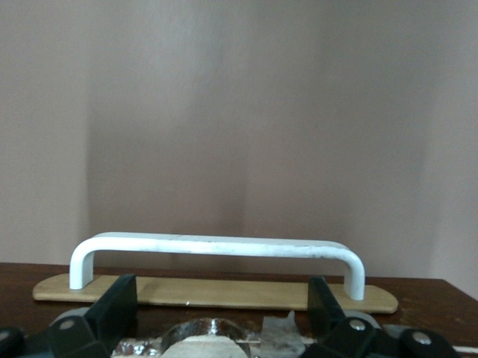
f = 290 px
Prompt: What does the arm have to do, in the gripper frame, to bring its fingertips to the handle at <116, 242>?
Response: Left: 2.4 in, then up: 1.1 in, then forward: 0.2 in

